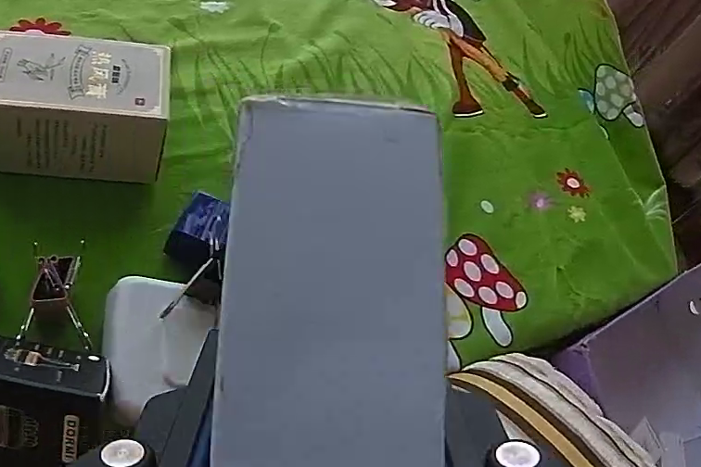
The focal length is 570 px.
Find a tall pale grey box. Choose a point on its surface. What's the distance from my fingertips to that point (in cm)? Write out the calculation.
Where the fingertips would meet: at (314, 345), depth ≈ 13.1 cm
Tall pale grey box: at (327, 406), depth ≈ 7.9 cm
Ahead = object depth - fingertip depth = 7.9 - 13.1 = -5.2 cm
Right of the fingertips ≈ 0.2 cm
Down from the fingertips ≈ -0.4 cm
Distance = √(ahead² + right² + down²) = √((-5.2)² + 0.2² + (-0.4)²) = 5.2 cm
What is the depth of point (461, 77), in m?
0.447
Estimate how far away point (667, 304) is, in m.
0.537
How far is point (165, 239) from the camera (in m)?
0.273
